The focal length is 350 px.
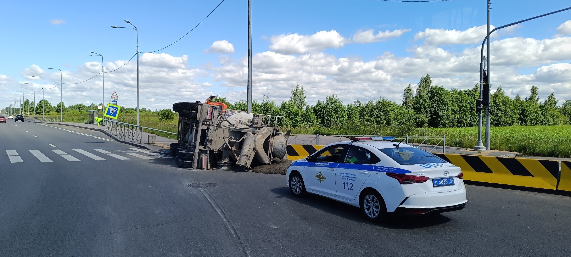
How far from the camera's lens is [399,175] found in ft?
18.0

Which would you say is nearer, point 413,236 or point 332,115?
point 413,236

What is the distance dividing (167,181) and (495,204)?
8.00m

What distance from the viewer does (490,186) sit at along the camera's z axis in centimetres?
930

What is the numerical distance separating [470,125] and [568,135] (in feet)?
105

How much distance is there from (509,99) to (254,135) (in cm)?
8341

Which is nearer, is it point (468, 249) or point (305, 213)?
point (468, 249)

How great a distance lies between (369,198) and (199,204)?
131 inches

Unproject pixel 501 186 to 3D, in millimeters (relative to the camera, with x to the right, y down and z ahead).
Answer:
(5612, 1511, 9094)

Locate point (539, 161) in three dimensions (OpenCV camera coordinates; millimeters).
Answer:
(6235, 813, 8578)

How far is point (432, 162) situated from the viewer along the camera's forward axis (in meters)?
5.96

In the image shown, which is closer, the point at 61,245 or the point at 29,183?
the point at 61,245

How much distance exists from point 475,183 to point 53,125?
5738cm

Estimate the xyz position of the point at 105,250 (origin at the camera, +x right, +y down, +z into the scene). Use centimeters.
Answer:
(-227, 154, 441)

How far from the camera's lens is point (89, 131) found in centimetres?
3775

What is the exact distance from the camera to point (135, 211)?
21.1ft

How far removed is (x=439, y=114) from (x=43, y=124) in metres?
67.9

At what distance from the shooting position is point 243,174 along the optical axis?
1138 centimetres

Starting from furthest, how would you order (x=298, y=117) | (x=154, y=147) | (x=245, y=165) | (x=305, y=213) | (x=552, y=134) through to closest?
(x=298, y=117) > (x=552, y=134) > (x=154, y=147) > (x=245, y=165) > (x=305, y=213)

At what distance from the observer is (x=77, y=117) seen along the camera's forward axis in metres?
78.8

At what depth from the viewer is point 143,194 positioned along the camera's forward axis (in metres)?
7.94

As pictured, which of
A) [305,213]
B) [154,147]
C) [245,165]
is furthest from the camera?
[154,147]

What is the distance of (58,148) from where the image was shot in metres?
19.2
